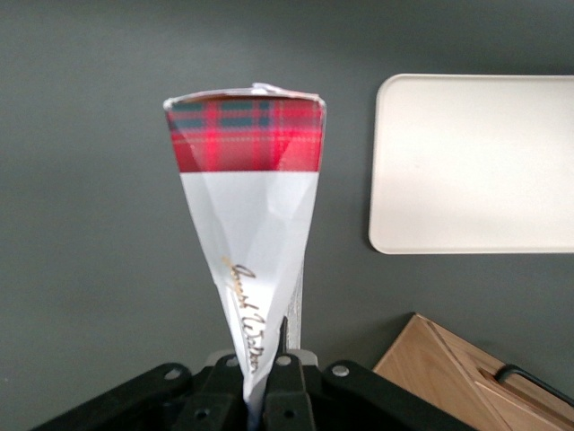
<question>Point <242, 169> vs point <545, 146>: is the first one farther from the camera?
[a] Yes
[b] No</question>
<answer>[b] No</answer>
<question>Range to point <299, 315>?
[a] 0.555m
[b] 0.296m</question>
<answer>[a] 0.555m</answer>
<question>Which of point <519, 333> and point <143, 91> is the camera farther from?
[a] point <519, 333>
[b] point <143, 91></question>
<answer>[a] point <519, 333></answer>
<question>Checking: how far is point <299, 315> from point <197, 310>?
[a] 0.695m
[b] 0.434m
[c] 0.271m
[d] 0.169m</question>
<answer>[d] 0.169m</answer>
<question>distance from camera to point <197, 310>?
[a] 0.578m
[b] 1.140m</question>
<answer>[a] 0.578m</answer>
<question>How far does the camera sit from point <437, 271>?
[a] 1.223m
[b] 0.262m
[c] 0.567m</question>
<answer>[c] 0.567m</answer>
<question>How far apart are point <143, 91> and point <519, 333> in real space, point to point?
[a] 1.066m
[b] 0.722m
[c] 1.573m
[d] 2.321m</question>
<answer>[b] 0.722m</answer>
